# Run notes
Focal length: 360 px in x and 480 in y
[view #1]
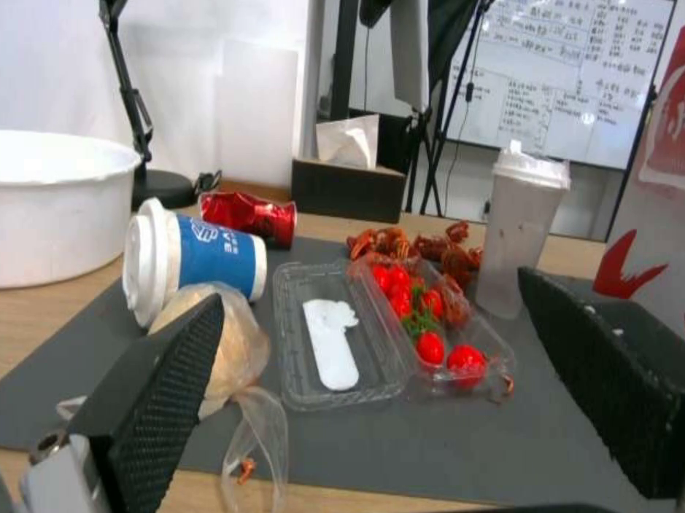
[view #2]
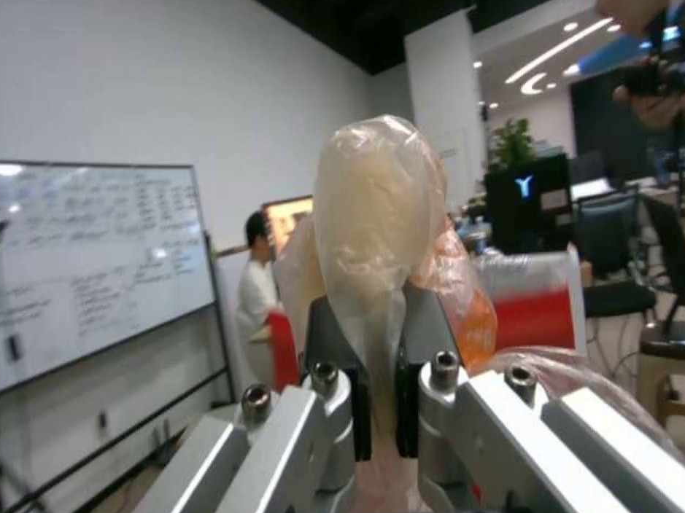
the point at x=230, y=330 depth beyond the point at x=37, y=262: 120.2 cm
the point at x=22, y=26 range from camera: 199.6 cm
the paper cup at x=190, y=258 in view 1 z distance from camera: 31.9 cm
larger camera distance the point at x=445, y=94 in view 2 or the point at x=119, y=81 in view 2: the point at x=445, y=94 in view 2
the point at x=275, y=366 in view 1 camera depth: 31.4 cm
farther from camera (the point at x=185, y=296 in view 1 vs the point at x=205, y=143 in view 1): the point at x=205, y=143 in view 1
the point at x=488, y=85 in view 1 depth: 242.1 cm
